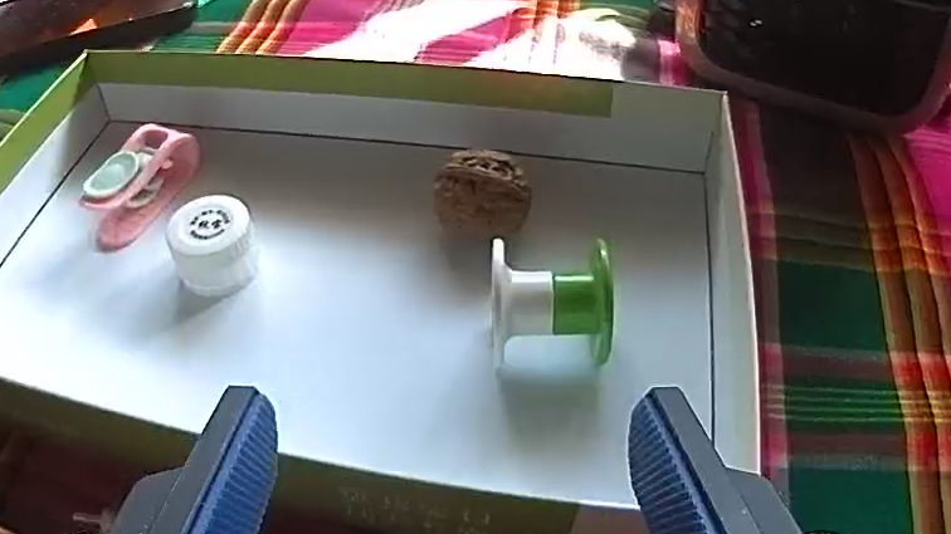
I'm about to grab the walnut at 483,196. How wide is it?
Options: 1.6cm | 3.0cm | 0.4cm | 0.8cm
3.0cm
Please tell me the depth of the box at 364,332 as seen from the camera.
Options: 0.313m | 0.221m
0.221m
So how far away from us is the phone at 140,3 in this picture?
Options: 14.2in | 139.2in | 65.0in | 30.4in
14.2in
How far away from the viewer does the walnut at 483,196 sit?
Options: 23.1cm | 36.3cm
23.1cm
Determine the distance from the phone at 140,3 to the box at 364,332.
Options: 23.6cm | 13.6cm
23.6cm
